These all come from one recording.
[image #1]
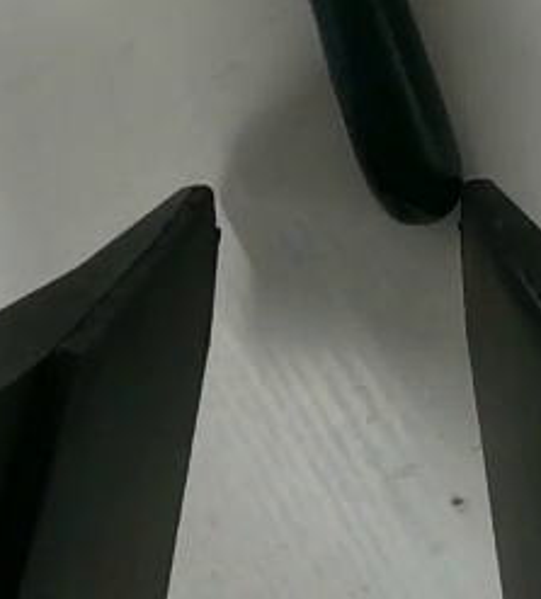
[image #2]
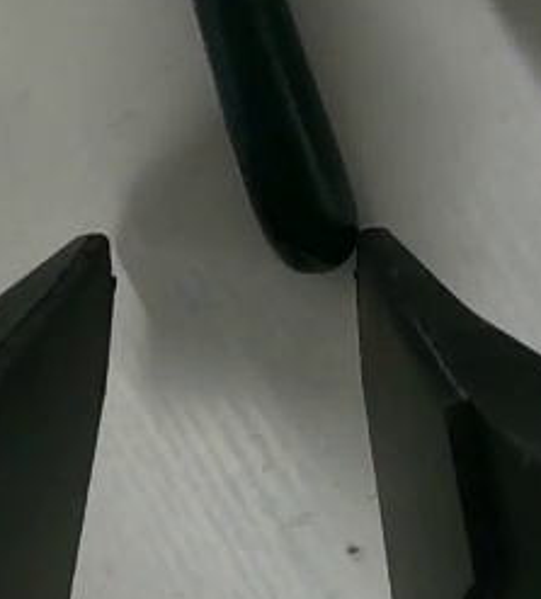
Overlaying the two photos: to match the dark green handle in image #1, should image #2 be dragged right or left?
right
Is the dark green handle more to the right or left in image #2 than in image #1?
left
